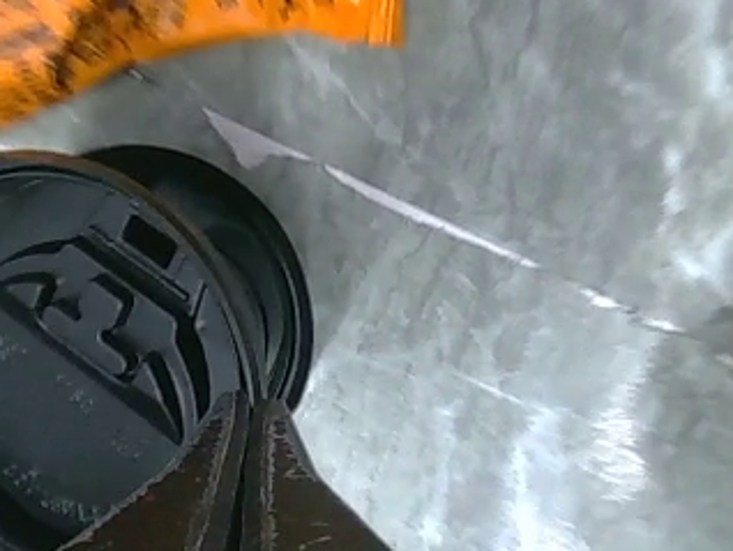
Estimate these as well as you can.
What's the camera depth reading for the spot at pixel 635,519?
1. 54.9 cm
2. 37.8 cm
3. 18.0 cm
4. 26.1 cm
4
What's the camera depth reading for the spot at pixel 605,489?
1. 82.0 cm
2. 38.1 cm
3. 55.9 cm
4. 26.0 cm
4
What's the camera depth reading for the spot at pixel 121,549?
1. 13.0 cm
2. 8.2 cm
2
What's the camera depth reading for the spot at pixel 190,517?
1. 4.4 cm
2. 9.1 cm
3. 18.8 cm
2
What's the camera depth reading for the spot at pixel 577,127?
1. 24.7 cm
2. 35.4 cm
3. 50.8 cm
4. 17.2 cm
1
